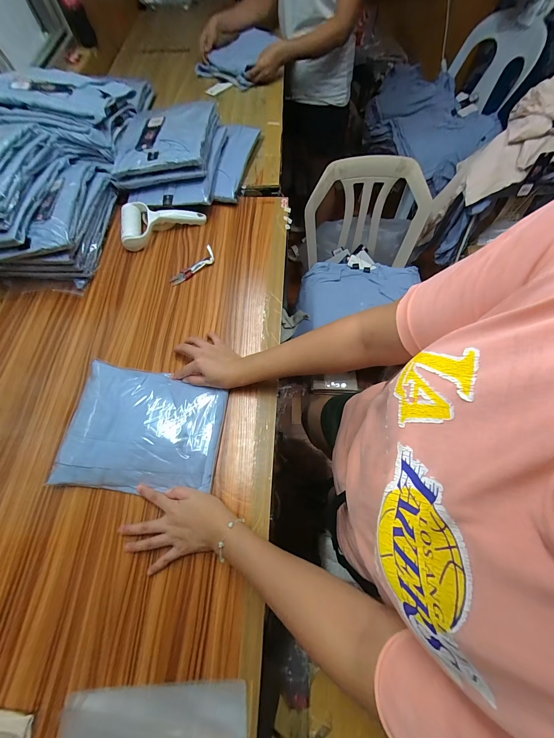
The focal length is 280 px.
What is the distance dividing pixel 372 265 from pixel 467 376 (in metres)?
1.061

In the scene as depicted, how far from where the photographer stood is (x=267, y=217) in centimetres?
68.1

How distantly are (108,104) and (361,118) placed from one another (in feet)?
4.617

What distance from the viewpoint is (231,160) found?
0.713 metres

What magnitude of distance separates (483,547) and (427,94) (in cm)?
216.4

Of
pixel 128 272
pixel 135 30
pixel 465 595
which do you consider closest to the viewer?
pixel 465 595

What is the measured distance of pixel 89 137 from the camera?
2.024ft

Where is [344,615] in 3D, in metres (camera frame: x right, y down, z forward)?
(0.065, 0.238, 0.274)

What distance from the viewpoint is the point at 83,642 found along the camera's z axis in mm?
397

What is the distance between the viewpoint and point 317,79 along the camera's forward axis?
1.001 metres

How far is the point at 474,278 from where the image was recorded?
0.232 meters

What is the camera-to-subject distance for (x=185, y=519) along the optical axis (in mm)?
410

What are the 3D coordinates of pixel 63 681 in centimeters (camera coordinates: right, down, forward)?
(-28.1, 41.3, 37.5)

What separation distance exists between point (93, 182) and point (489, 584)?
0.895 meters

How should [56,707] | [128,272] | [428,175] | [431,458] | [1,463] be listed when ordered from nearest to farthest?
[431,458] → [56,707] → [1,463] → [128,272] → [428,175]

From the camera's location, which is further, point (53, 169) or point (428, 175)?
point (428, 175)

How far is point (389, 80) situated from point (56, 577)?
7.625 feet

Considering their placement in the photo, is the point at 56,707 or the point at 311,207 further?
the point at 311,207

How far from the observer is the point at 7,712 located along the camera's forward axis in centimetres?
36.1

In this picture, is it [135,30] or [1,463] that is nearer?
[1,463]

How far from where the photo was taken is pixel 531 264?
0.627 ft

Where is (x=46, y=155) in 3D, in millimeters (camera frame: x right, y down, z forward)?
(-466, -432, 576)

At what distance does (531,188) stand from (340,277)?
26.09 inches
